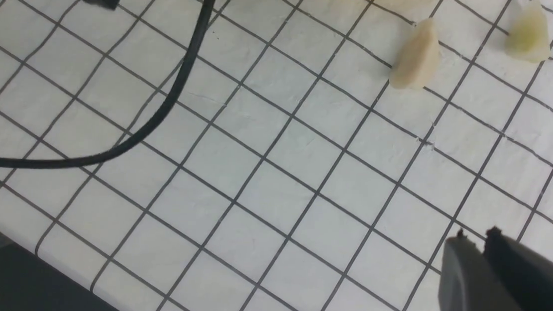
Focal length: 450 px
what depth is the point at <101, 285> at 32.2 cm or so.
Tell me how far into the scene the point at <245, 215> sits, measured from the camera. Looks like 33.2 cm.
What is the depth value of the point at <531, 160>? Maybe 34.1 cm.
Depth of the point at <464, 55> from the viewer? I'd estimate 36.1 cm.
